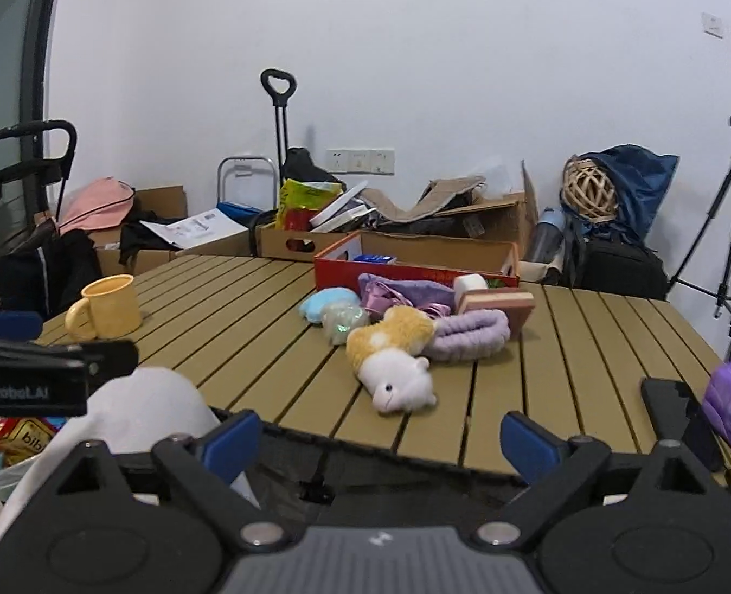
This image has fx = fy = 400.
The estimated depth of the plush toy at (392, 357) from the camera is 0.387 m.
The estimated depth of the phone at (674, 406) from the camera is 0.332 m.
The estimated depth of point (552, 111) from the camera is 1.086 m.
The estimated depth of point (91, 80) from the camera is 1.611 m.
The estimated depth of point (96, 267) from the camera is 1.075 m.
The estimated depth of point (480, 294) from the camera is 0.482 m.
